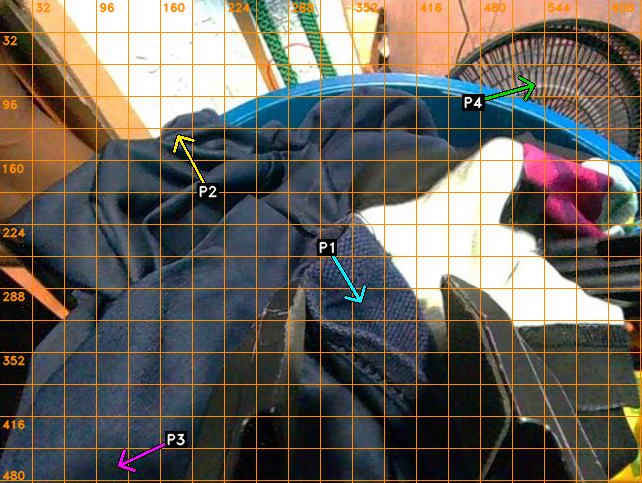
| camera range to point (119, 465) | 10 cm. |
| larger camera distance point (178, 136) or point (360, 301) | Point (178, 136). |
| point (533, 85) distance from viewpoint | 52 cm. |
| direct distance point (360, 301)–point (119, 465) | 7 cm. |
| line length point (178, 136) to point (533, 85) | 48 cm. |
